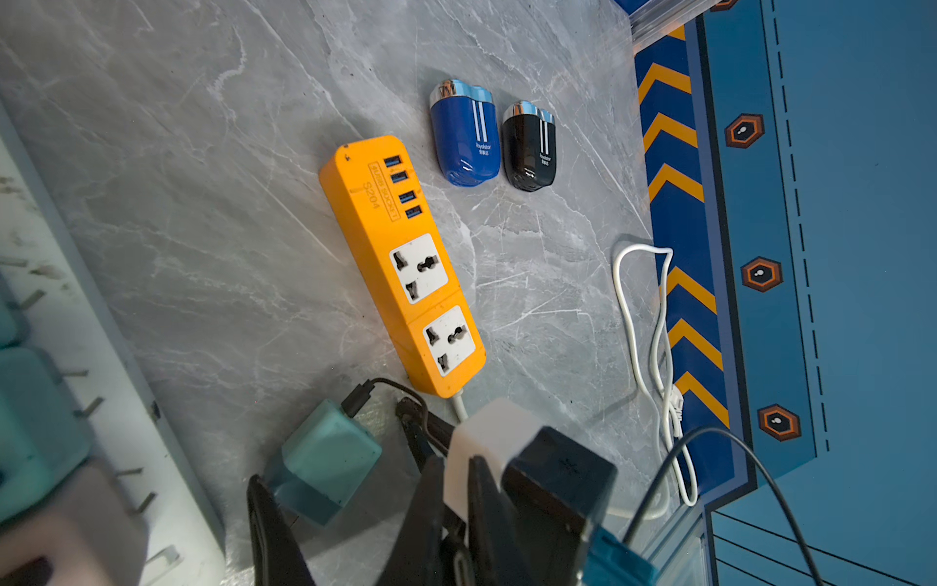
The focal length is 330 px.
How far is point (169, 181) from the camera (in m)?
0.16
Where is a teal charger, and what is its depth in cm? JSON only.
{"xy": [317, 470], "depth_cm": 16.8}
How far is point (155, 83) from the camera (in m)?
0.16
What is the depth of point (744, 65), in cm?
47.8
